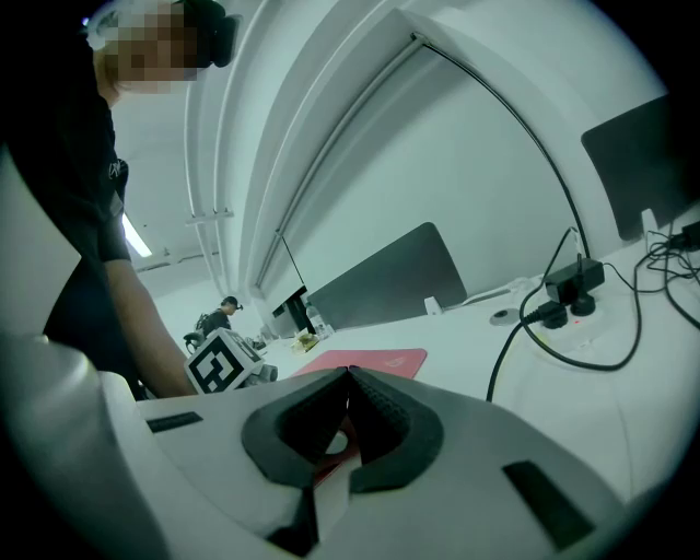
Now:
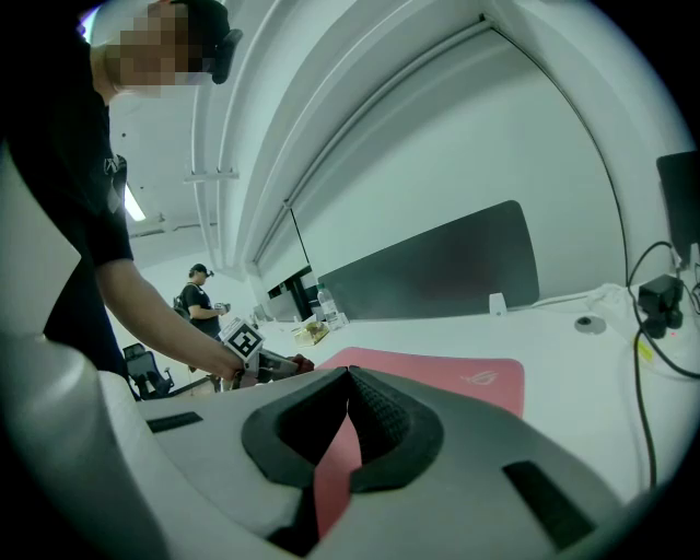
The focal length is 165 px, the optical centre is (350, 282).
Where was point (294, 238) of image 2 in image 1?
[289, 263]
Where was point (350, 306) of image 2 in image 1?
[335, 318]
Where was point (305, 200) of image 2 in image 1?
[293, 229]
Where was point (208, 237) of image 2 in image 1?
[211, 266]
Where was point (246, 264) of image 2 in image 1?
[250, 288]
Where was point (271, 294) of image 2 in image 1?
[275, 314]
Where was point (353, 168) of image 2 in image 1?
[327, 200]
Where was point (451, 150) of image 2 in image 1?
[400, 175]
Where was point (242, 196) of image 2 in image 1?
[239, 229]
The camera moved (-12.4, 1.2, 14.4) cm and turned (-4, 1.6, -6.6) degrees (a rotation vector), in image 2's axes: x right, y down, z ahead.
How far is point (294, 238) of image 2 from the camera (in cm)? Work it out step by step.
Same point in image 1: (289, 263)
Lens distortion: small
With the camera's turn undone = (289, 263) rotated by (4, -1.6, 6.6) degrees = (286, 244)
Disparity in x = 286 − 294 = -8 px, too small to triangulate
Depth by eye ≈ 143.7 cm
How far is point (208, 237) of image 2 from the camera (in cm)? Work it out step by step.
Same point in image 1: (211, 266)
Lens distortion: too large to triangulate
Depth by eye ≈ 162.7 cm
